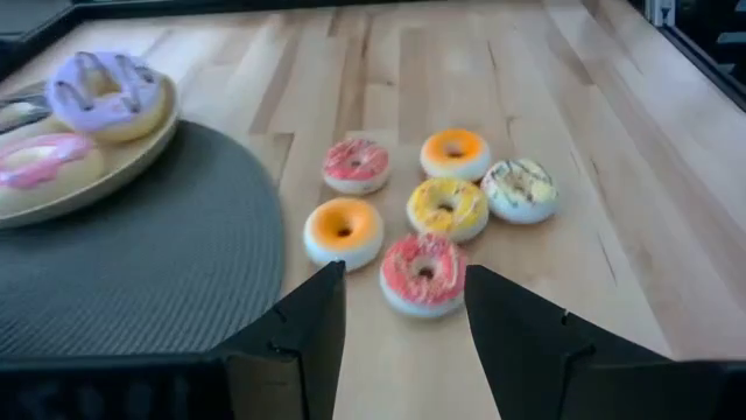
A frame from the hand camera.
To point right at the lilac donut seen at 105,89, the image-frame shift for the gripper is up.
From the end effector fingertips to the red donut seen at 423,267 it is 105 mm.
The remaining forward travel before the fingers are even with the lilac donut seen at 105,89 is 227 mm.
To reach the lilac donut seen at 105,89, the hand has to go left.
